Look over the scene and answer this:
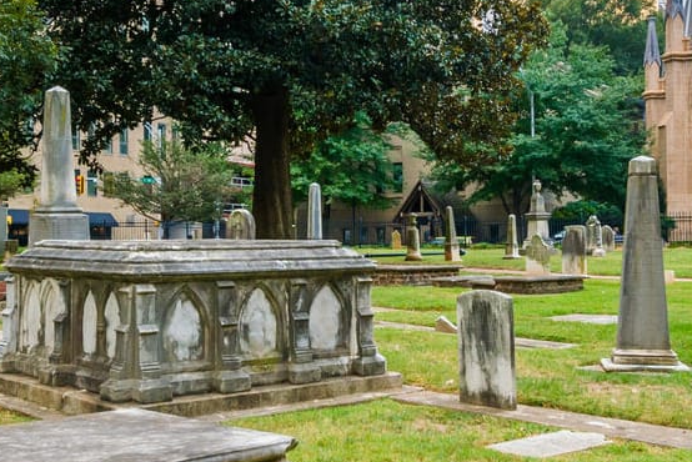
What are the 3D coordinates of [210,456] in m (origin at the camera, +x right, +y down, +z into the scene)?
(-0.46, 0.80, 3.87)

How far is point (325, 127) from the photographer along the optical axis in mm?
23576

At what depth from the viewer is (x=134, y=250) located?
8.72 meters

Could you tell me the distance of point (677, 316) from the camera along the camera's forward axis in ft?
47.3

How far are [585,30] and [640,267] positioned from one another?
66.3 meters

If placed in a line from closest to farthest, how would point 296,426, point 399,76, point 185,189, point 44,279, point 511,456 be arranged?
point 511,456
point 296,426
point 44,279
point 399,76
point 185,189

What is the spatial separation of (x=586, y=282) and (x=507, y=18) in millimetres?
6328

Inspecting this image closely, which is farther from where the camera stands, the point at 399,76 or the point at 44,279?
the point at 399,76

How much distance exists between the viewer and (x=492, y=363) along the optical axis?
8.37 meters

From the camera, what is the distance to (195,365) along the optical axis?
8.65 meters

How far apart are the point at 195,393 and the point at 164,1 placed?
14.0 metres

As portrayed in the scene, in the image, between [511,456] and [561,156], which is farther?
[561,156]

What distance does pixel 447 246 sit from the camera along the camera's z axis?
3175 centimetres

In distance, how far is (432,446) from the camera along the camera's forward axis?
279 inches

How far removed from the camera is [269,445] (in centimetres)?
403

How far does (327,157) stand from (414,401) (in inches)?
1577

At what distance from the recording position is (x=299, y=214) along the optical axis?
152ft

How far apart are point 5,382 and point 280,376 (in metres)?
2.61

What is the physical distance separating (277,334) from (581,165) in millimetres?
44164

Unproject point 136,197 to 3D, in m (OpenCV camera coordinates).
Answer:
(-8.70, -1.57, 45.15)

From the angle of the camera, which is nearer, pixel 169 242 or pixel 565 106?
pixel 169 242

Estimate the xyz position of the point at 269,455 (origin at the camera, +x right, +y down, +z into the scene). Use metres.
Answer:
(-0.27, 0.84, 4.02)

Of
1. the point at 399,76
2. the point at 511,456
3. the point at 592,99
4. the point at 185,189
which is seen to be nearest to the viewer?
the point at 511,456
